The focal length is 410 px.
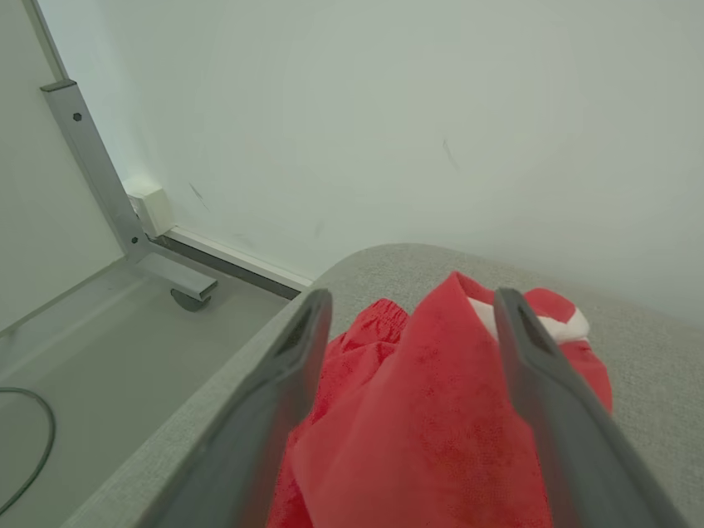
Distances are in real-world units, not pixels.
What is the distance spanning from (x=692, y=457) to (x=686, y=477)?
0.052ft

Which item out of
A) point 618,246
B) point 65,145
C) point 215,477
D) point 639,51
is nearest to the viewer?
point 215,477

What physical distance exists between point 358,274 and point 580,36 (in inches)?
10.80

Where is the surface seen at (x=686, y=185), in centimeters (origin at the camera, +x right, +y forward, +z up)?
(29.4, 31.6, 7.1)

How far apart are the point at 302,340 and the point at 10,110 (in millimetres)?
700

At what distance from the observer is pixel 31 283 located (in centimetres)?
67.7

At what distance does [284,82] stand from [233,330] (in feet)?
1.377

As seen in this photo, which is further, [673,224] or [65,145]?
[65,145]

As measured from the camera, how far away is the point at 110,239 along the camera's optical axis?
760 millimetres

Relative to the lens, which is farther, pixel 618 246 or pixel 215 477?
pixel 618 246

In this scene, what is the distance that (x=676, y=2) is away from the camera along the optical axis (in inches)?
10.75

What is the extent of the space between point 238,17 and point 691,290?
57.2 cm

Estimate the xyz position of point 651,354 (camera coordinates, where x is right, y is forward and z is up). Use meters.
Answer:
(0.206, 0.244, -0.062)

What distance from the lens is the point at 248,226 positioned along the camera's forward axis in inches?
25.97

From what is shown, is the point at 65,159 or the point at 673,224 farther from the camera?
the point at 65,159

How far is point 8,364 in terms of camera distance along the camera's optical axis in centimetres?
69.6

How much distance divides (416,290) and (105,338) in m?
0.654

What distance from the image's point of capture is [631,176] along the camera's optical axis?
0.339 metres

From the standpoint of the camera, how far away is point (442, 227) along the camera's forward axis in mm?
473

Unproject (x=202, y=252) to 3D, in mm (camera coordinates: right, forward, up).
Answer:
(-263, 755, 18)

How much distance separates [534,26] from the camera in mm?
333

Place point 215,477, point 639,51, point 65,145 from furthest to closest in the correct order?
1. point 65,145
2. point 639,51
3. point 215,477

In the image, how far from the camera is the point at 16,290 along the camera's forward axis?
26.05 inches
